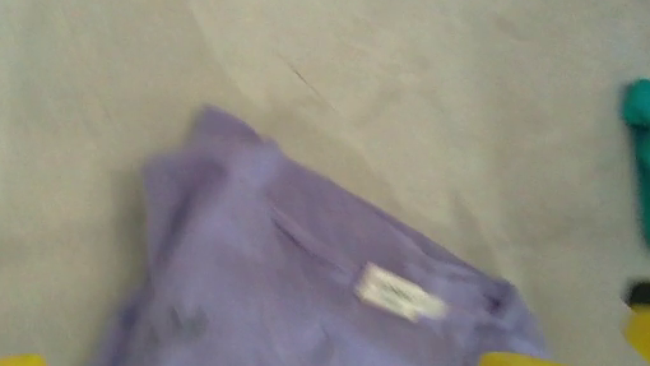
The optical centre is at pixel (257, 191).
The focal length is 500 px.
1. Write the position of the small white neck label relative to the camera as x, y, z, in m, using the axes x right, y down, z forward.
(0.059, 0.046, 0.237)
